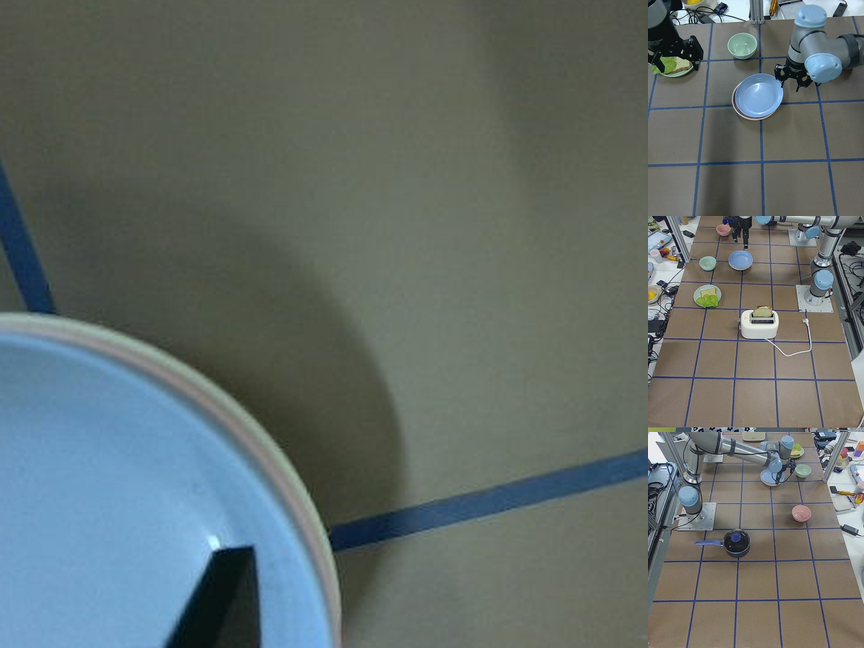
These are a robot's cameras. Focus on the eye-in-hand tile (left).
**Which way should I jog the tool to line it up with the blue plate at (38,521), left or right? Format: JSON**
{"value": "left"}

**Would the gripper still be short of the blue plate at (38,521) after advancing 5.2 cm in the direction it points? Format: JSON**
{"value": true}

